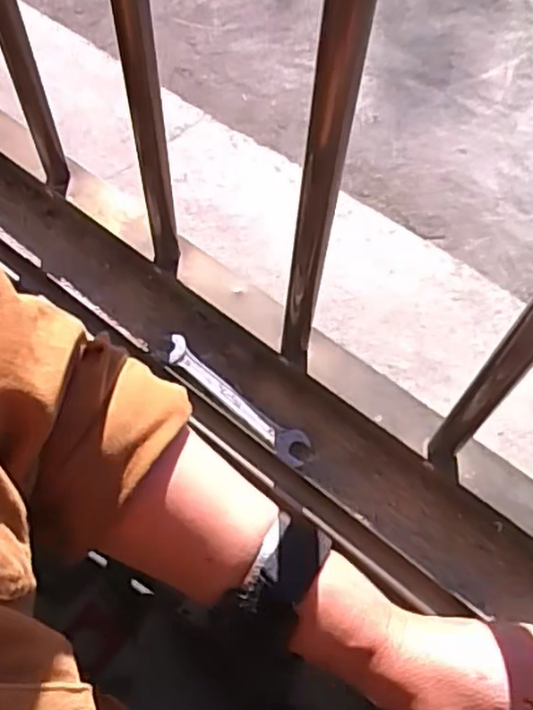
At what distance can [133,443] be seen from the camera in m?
0.297

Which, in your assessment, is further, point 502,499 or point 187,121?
point 187,121

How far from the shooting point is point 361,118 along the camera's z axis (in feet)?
7.896

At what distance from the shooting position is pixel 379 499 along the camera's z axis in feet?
1.556

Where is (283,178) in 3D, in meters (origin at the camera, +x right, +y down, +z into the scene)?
(0.035, -0.457, 1.881)

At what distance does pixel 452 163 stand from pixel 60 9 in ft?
4.891

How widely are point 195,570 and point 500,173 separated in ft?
7.391

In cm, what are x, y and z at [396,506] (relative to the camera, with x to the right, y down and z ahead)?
(8.6, 10.3, 47.2)

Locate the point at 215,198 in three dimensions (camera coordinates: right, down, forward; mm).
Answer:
(-145, -415, 1899)

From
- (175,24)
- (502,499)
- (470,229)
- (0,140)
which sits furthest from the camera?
(175,24)

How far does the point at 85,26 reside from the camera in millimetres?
2433

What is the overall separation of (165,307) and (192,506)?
257 mm

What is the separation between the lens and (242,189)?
190.1 cm

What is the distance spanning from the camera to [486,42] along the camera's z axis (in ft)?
8.578

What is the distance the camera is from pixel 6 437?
0.927 feet

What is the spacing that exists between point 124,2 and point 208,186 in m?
1.559

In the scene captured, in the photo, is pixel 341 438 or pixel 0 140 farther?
pixel 0 140

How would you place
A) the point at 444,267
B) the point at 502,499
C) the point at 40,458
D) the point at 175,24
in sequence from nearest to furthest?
the point at 40,458
the point at 502,499
the point at 444,267
the point at 175,24

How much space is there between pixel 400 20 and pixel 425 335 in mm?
1269

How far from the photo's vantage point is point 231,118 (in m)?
2.346

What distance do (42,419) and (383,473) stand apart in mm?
270

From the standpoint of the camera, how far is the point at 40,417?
28.1 centimetres

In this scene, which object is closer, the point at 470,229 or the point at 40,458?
the point at 40,458
